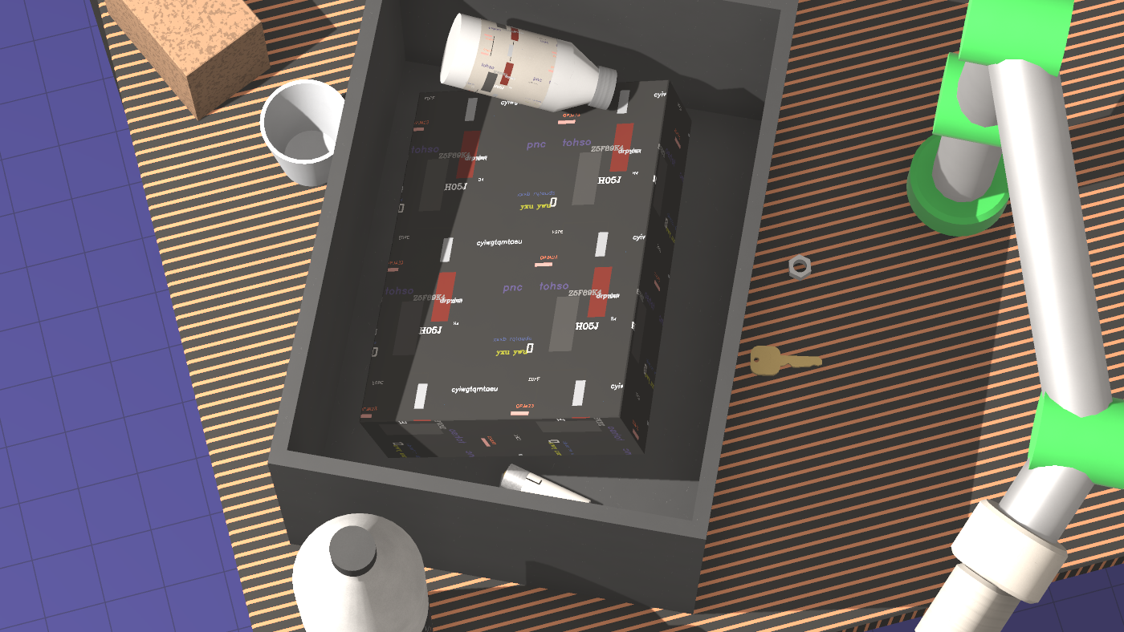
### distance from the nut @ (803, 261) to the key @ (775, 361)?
8 centimetres.

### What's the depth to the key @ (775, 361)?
264 centimetres.

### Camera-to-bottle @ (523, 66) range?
252 centimetres.

